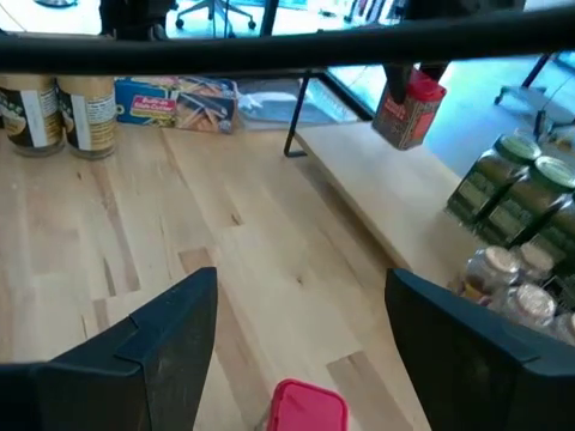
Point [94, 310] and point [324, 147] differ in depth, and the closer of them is point [94, 310].
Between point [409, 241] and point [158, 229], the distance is 27.4 centimeters.
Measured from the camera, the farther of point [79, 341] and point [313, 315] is point [313, 315].
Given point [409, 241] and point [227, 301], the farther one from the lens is point [409, 241].
